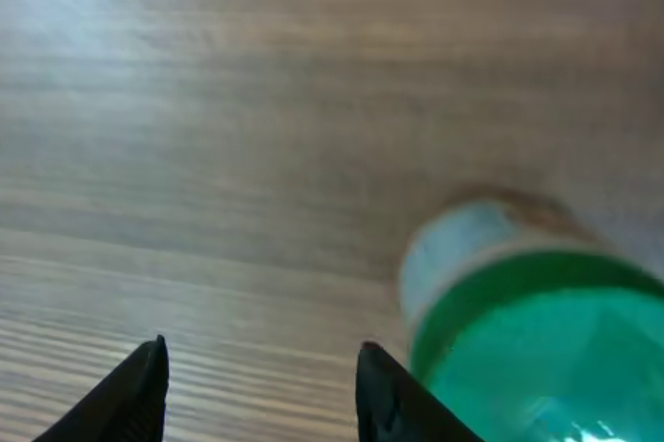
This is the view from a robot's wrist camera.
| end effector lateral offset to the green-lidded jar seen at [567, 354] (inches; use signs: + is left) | -2.2 |
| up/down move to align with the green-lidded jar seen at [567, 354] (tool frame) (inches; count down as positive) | -0.3 |
